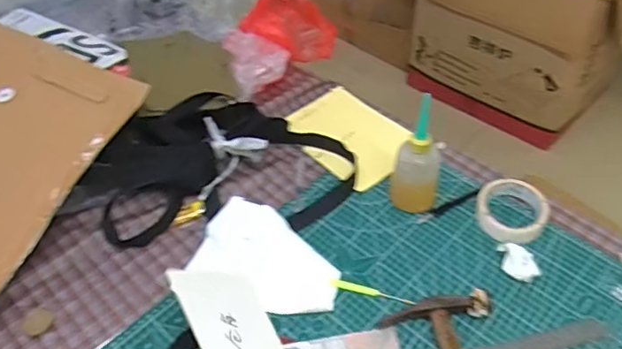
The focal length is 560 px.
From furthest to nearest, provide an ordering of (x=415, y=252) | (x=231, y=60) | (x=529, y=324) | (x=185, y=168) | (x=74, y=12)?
(x=74, y=12) > (x=231, y=60) > (x=185, y=168) > (x=415, y=252) > (x=529, y=324)

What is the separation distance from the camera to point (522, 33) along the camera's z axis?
1.770 m

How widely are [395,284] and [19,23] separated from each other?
0.827m

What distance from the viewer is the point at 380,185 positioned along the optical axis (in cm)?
81.9

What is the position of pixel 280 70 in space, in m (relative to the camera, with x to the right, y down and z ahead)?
(-0.051, -0.173, 0.918)

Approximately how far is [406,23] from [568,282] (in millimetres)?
1737

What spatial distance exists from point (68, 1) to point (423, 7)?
4.110 feet

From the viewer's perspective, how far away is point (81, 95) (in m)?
0.810

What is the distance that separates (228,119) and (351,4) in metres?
1.643

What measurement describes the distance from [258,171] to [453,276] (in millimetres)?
331

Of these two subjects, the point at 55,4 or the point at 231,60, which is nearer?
the point at 231,60

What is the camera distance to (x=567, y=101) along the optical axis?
1783mm

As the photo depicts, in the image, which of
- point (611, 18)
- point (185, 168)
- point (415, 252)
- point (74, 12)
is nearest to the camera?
point (415, 252)

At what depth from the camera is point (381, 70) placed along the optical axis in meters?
2.320

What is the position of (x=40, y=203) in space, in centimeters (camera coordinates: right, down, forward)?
(-35.2, 3.8, 72.5)

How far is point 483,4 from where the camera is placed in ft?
5.975

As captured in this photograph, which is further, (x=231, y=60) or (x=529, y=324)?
(x=231, y=60)

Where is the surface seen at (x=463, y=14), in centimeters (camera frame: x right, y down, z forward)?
(52.1, -54.8, 189.3)

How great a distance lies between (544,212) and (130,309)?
0.556 m

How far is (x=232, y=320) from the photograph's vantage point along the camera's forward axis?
0.591 meters

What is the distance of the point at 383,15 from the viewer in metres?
2.294

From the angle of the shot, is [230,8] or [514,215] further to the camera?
[230,8]

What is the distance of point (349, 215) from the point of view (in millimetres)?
787
